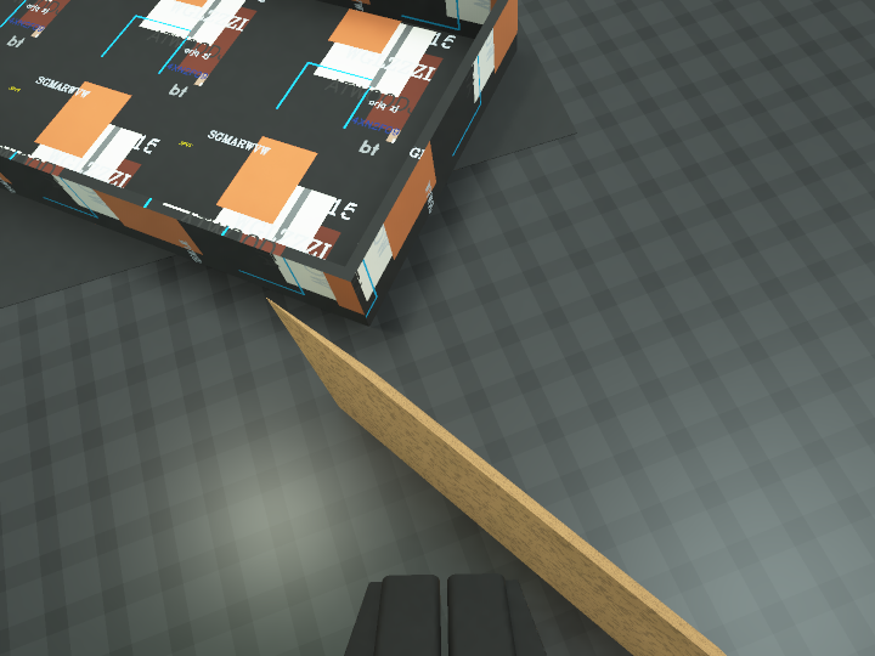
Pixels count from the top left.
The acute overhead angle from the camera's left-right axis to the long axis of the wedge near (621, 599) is 41 deg.
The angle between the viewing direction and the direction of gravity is 26 deg.
